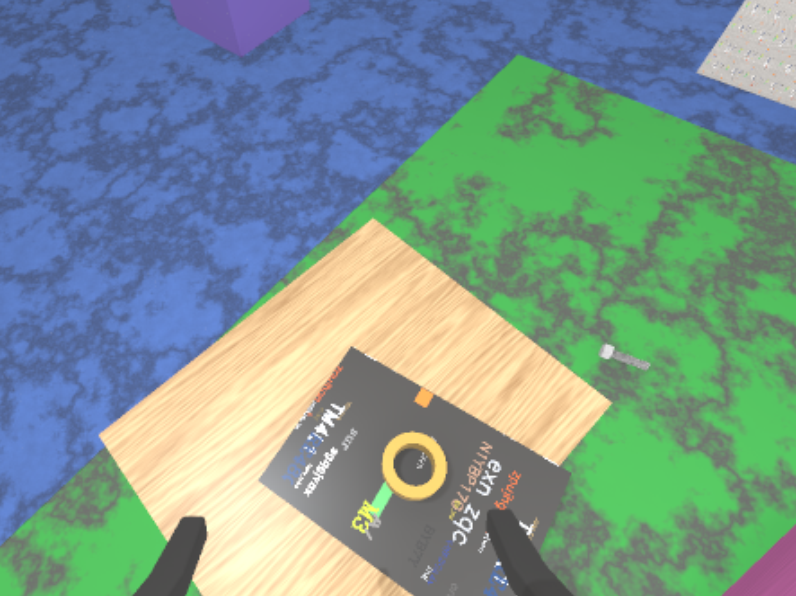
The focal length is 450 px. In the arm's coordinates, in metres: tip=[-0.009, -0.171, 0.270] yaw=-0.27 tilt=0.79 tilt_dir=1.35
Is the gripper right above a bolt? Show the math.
Bolt: pixel (622, 358)
Spot straight below the gripper: (358, 539)
Offset right in the image ≈ 0.243 m
Offset up in the image ≈ 0.140 m
Image right, in the arm's axes = (cos(yaw), sin(yaw)) = (cos(-0.27), sin(-0.27)) = (0.964, -0.267)
Image up, in the arm's axes = (-sin(yaw), cos(yaw)) = (0.267, 0.964)
Move = offset right × image right + offset up × image up = 0.243 × (0.964, -0.267) + 0.140 × (0.267, 0.964) = (0.272, 0.070) m
Target = tip + move = (-0.009, -0.171) + (0.272, 0.070) = (0.263, -0.101) m
Length of the move = √(0.272² + 0.070²) = 0.281 m
Lined up (within 0.02 m)? 0.281 ≥ 0.02, so no
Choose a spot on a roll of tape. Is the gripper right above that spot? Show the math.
Roll of tape: pixel (428, 451)
Spot straight below the gripper: (358, 539)
Offset right in the image ≈ 0.058 m
Offset up in the image ≈ 0.061 m
Image right, in the arm's axes = (cos(yaw), sin(yaw)) = (cos(-0.27), sin(-0.27)) = (0.964, -0.267)
Image up, in the arm's axes = (-sin(yaw), cos(yaw)) = (0.267, 0.964)
Move = offset right × image right + offset up × image up = 0.058 × (0.964, -0.267) + 0.061 × (0.267, 0.964) = (0.072, 0.043) m
Target = tip + move = (-0.009, -0.171) + (0.072, 0.043) = (0.063, -0.128) m
Length of the move = √(0.072² + 0.043²) = 0.084 m
Lined up (within 0.02 m)? 0.084 ≥ 0.02, so no
